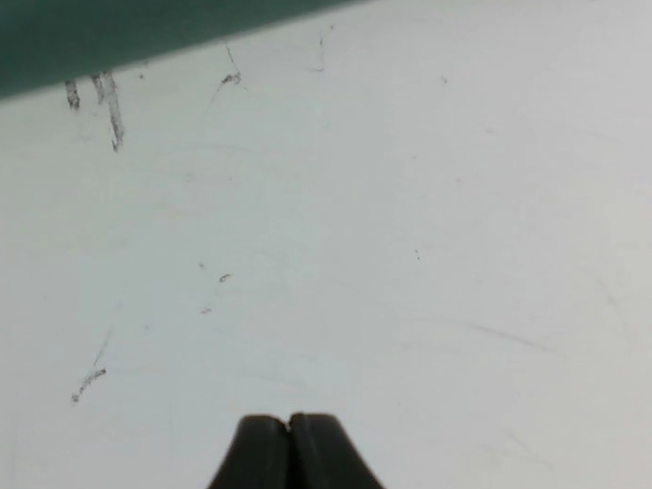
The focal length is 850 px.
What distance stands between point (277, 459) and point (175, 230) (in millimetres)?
209

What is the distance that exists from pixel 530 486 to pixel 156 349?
0.135 meters

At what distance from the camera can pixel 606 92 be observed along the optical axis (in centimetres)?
28.8

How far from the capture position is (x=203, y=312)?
299 millimetres

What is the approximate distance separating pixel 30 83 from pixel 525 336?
0.197 meters

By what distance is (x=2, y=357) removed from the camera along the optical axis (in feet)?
1.002

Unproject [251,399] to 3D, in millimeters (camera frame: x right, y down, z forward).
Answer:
(-26, 55, 296)

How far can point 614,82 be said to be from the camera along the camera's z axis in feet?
0.944

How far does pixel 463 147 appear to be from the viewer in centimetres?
29.2

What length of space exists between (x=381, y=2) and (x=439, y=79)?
34 millimetres

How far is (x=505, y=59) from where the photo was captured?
0.956 feet

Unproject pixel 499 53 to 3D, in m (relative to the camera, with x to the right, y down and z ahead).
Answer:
(0.058, -0.064, 0.292)

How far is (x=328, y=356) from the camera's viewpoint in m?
0.293

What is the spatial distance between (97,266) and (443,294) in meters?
0.124

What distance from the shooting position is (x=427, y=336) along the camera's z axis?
0.953 ft

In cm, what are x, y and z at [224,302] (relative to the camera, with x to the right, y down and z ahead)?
(-3.6, 2.1, 29.8)

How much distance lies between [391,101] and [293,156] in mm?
39

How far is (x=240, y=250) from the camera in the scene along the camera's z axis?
29.8cm
